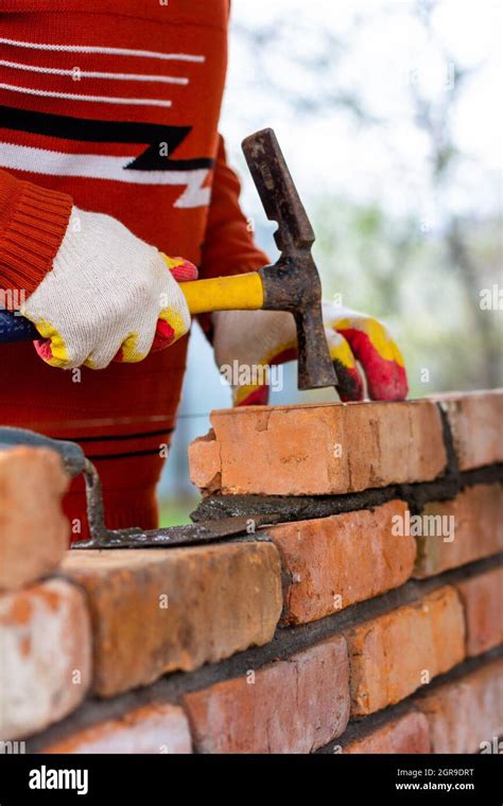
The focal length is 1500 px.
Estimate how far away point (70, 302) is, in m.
1.02
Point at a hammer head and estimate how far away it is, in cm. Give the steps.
Pixel: (293, 260)
Endpoints: (261, 130), (318, 387)
Apparent size = √((318 - 261)² + (387 - 130)²) = 263 px
Real size ≈ 21.2 cm
Depth = focal length × real size / apparent size = 1500 × 21.2 / 263 = 120.9 cm
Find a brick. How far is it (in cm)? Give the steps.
Pixel: (318, 449)
Endpoints: (189, 457), (441, 440)
Apparent size = √((441 - 189)² + (457 - 440)²) = 253 px
Real size ≈ 19.2 cm
Depth = focal length × real size / apparent size = 1500 × 19.2 / 253 = 113.8 cm
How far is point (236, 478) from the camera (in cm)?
114.1
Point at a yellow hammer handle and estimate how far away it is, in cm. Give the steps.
Pixel: (224, 294)
Endpoints: (185, 296), (262, 291)
Apparent size = √((262 - 185)² + (296 - 291)²) = 77 px
Real size ≈ 6.0 cm
Depth = focal length × real size / apparent size = 1500 × 6.0 / 77 = 116.9 cm
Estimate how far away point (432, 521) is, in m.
1.29
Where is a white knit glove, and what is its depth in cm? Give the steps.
Pixel: (107, 296)
Endpoints: (37, 328), (188, 262)
Apparent size = √((188 - 37)² + (328 - 262)²) = 165 px
Real size ≈ 11.5 cm
Depth = focal length × real size / apparent size = 1500 × 11.5 / 165 = 104.5 cm
